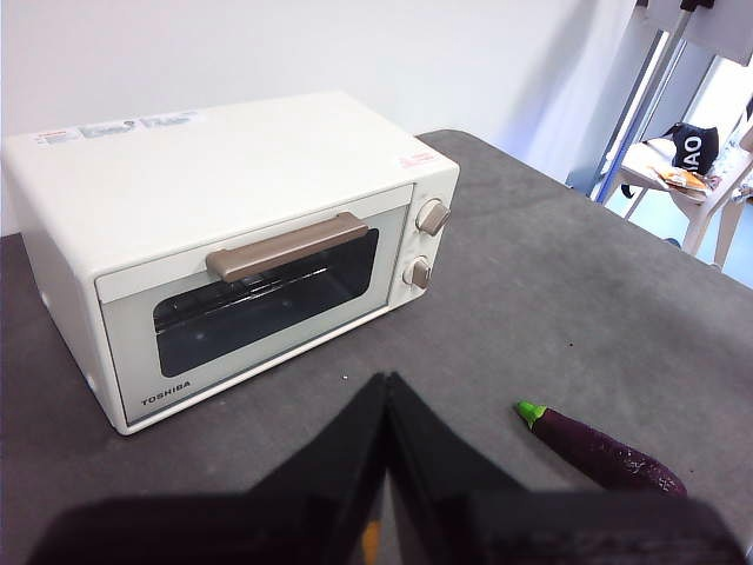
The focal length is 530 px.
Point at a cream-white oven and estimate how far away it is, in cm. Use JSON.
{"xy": [205, 244], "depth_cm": 38.5}
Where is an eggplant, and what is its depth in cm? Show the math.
Position in the image: (610, 462)
Opposite edges: (588, 475), (608, 435)
Apparent size = sqrt((608 - 588)^2 + (475 - 435)^2) = 45 px
Real size ≈ 4.3 cm
Distance = focal length * real size / apparent size = 530 * 4.3 / 45 = 50.6 cm
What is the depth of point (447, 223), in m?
0.84
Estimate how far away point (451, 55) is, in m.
1.03
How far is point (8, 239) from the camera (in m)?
0.66
